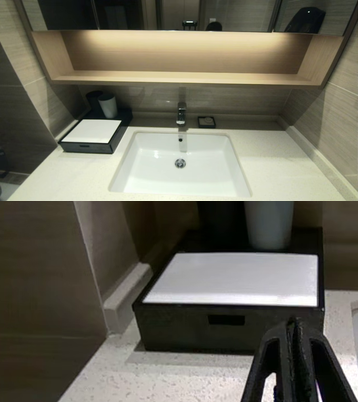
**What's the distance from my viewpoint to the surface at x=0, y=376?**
26.4 inches

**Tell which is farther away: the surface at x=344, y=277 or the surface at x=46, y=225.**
the surface at x=344, y=277

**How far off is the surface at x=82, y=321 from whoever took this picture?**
22.6 inches

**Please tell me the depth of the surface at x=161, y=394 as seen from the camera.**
17.7 inches

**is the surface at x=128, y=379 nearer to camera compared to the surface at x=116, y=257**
yes

